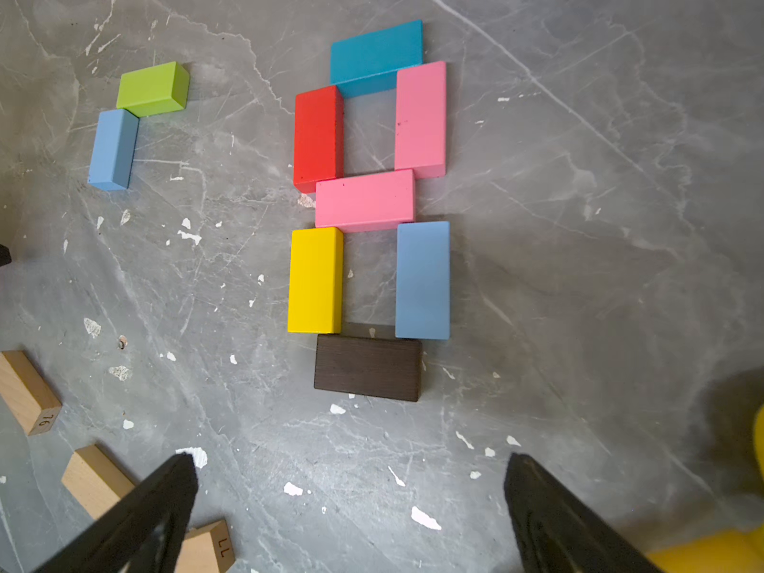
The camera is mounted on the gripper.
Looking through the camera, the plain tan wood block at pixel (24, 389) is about 10.1 inches away.
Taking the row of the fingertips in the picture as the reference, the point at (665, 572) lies below it.
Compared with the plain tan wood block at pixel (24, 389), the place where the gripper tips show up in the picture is lower.
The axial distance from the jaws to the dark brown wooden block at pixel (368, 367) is 3.1 inches.
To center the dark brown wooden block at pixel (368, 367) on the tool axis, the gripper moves 0.5 inches right and 1.1 inches down.
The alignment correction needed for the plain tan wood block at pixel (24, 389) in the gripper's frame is 10.1 inches left and 3.7 inches down.
